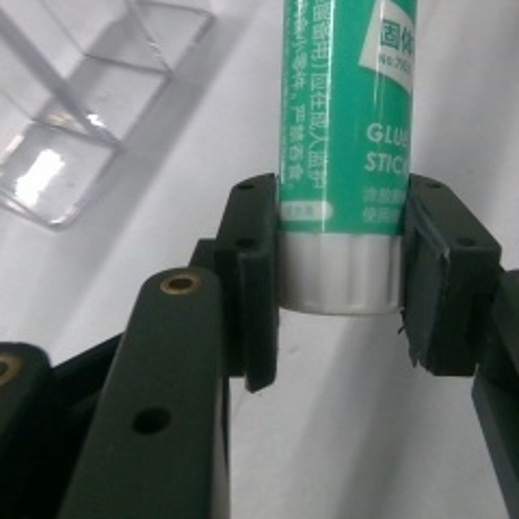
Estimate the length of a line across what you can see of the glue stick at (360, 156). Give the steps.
Real span ≈ 1.9 cm
Edge pixels: (281, 153), (409, 158)
Span in pixels = √((409 − 281)² + (158 − 153)²) = 128 px
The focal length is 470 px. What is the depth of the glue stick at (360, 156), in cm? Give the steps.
Distance from the camera = focal length × real span ÷ span in pixels = 470 × 1.9 ÷ 128 = 7.0 cm
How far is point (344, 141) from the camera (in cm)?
6.7
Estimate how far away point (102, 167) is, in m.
0.193
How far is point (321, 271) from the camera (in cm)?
6.9
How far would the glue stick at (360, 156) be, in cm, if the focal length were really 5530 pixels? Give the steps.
Distance from the camera = focal length × real span ÷ span in pixels = 5530 × 1.9 ÷ 128 = 82.1 cm
